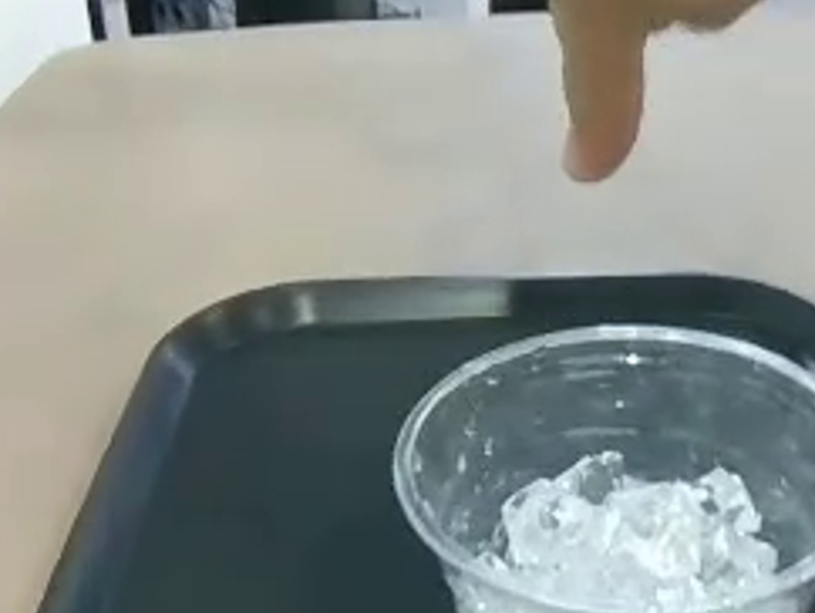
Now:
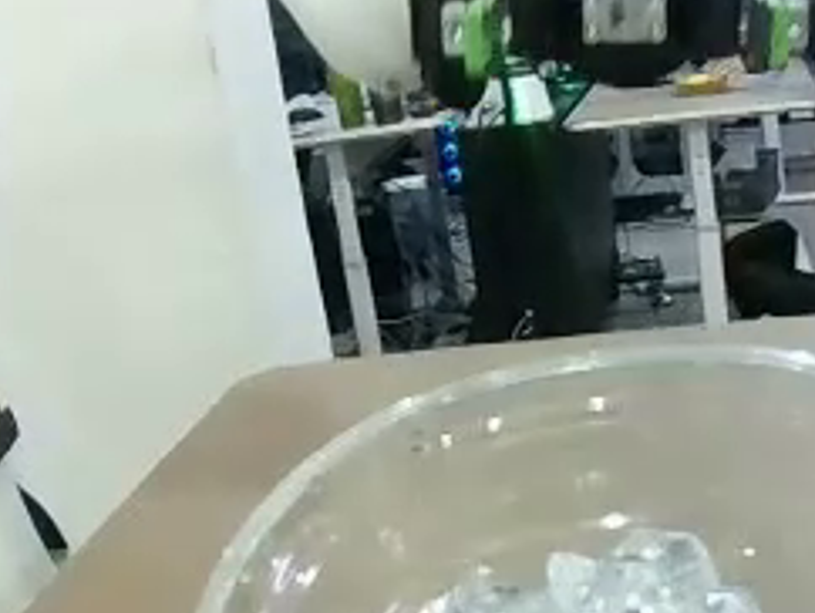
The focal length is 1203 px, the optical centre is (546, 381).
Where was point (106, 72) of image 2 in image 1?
out of view
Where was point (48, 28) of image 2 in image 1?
out of view
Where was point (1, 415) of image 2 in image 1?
out of view
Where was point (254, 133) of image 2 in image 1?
out of view
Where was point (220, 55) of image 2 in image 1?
out of view
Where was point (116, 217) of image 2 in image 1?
out of view
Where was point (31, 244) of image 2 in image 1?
out of view
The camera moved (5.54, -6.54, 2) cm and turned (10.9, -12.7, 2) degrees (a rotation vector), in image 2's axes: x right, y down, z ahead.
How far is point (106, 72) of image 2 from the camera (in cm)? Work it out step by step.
Match in image 1: out of view, so can't triangulate
Estimated depth ≈ 167.7 cm
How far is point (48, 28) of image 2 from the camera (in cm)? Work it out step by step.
Match in image 1: out of view, so can't triangulate
Estimated depth ≈ 165.0 cm
